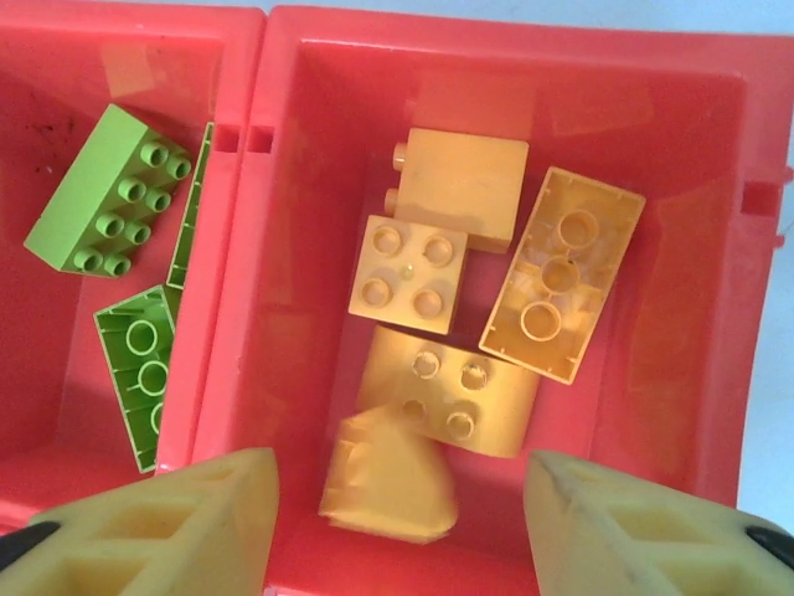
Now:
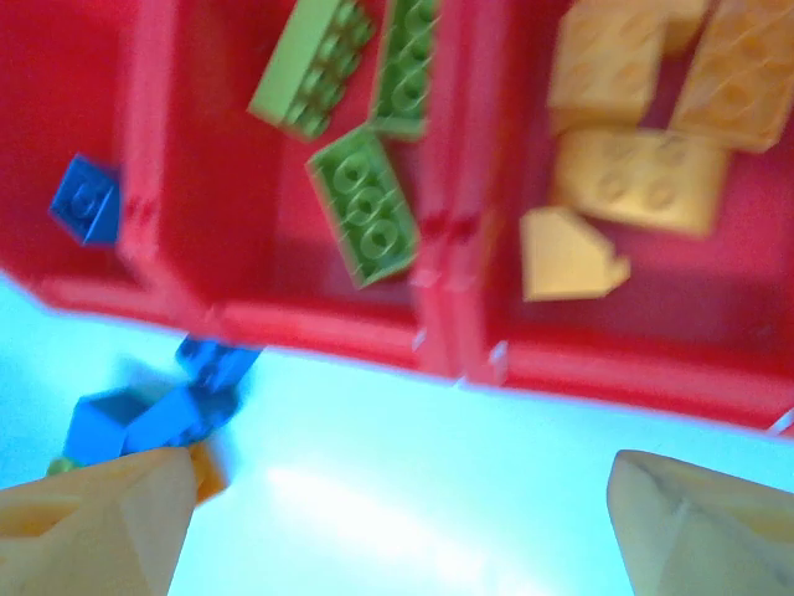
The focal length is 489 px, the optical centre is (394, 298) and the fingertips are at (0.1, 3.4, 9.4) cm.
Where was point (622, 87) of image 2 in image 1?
[422, 310]
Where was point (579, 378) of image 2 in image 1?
out of view
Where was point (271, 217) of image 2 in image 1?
[58, 362]
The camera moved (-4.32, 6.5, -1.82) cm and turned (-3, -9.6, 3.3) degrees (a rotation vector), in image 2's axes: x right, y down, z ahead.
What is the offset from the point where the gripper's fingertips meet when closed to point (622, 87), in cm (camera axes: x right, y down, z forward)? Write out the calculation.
Match in image 1: (422, 310)
Lens distortion: small
Without the rotation = (422, 310) rotated by (3, 9.6, -3.3) degrees = (506, 280)
Parallax in y = 280 − 87 = 193 px
Pixels from centre = 280 − 298 = -18 px
Depth = (focal length × move down − pixels from centre × move ahead) / parallax = (489 × 6.5 − (-18) × (-1.82)) / 193 = (3178.5 − 32.76) / 193 = 3145.74 / 193 = 16.3 cm
Right of the camera = (x − centre x) × depth / focal length = (622 − 394) × 16.3 / 489 = 7.6 cm
Down from the camera = (y − centre y) × depth / focal length = (87 − 298) × 16.3 / 489 = -7.0 cm
Offset = (right, down, depth) − fingertips = (7.6, -7.0, 16.3) − (0.1, 3.4, 9.4) = (7.5, -10.4, 6.9) cm
If I closed now, would that point be between the fingertips? no
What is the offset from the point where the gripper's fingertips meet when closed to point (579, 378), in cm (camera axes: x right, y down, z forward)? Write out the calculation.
Match in image 1: out of view, so can't triangulate
Estimated depth ≈ 16.9 cm
Right of the camera = (x − centre x) × depth / focal length = (579 − 394) × 16.9 / 489 = 6.4 cm
Down from the camera = (y − centre y) × depth / focal length = (378 − 298) × 16.9 / 489 = 2.8 cm
Offset = (right, down, depth) − fingertips = (6.4, 2.8, 16.9) − (0.1, 3.4, 9.4) = (6.3, -0.6, 7.5) cm
If I closed now, would that point be between the fingertips? no
